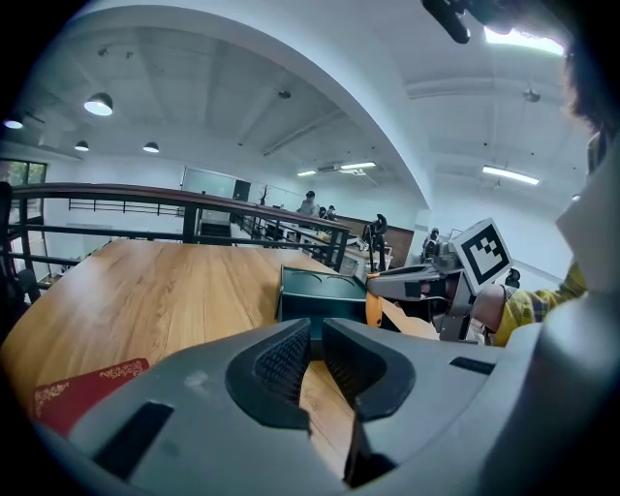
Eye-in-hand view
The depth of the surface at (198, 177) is 382 cm.
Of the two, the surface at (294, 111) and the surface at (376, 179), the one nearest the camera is the surface at (294, 111).
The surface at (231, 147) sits 396 cm from the camera.
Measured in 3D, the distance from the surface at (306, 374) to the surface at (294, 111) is 397 cm.
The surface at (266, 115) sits 275 cm from the camera.
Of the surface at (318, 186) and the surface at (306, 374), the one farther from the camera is the surface at (318, 186).
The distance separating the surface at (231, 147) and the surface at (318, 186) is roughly 345 cm.
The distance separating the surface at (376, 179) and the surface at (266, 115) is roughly 380 cm.
